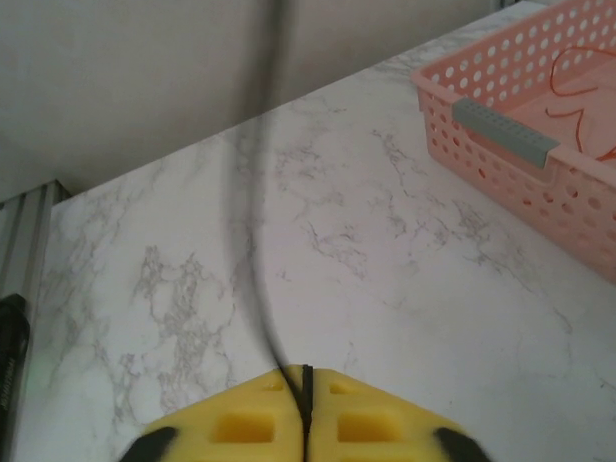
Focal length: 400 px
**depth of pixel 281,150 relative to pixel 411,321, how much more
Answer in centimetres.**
18.5 centimeters.

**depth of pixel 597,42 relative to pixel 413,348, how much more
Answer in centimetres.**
13.8 centimeters.

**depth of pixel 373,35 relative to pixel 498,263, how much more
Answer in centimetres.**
30.1 centimeters.

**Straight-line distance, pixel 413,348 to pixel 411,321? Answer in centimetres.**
1.9 centimeters.

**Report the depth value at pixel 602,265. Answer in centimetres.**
24.2 centimeters.

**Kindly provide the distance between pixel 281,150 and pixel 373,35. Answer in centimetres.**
26.6 centimeters.

